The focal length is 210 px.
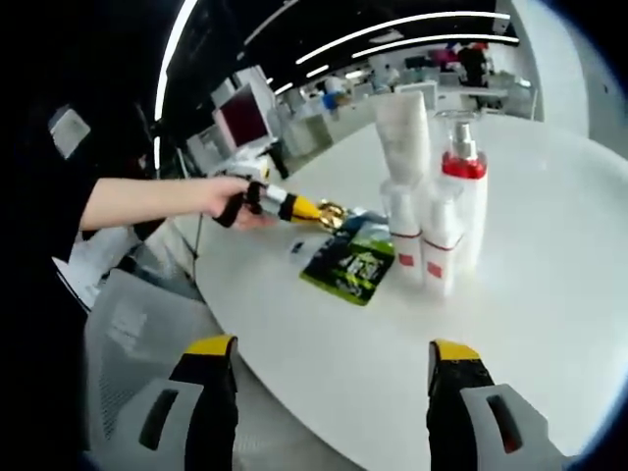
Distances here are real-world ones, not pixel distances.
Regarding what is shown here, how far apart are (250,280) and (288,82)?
487.1 cm

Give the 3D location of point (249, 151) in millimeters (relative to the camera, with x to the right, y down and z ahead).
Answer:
(-142, -174, 335)

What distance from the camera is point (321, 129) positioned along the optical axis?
3069mm

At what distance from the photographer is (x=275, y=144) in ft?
2.08

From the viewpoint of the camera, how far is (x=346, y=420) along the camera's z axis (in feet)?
0.44

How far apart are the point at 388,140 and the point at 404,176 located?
3.5 centimetres

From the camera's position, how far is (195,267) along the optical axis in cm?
47.0

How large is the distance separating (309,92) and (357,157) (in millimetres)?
4099

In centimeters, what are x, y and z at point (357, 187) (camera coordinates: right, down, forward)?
(6.5, -12.4, 42.6)

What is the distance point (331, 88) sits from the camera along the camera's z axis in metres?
2.73

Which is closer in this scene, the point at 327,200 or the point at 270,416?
the point at 270,416

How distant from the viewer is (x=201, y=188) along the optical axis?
0.924ft

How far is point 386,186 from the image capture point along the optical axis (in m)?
0.16

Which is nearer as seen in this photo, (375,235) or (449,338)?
(449,338)

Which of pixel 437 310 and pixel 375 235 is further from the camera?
pixel 375 235

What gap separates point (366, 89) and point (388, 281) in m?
3.35

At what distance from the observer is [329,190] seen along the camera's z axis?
46.7cm
